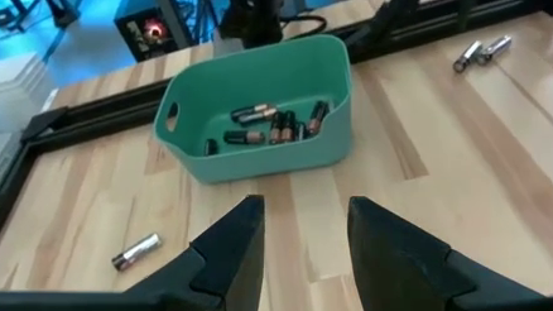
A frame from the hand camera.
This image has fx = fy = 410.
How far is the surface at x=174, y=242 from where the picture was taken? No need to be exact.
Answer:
About 41 cm
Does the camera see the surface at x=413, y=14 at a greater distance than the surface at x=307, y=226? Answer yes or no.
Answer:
Yes
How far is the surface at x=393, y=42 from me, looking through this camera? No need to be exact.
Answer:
About 53 cm
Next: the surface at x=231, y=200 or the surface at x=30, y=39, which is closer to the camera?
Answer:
The surface at x=231, y=200
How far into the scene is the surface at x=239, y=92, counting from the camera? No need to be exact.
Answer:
About 51 cm
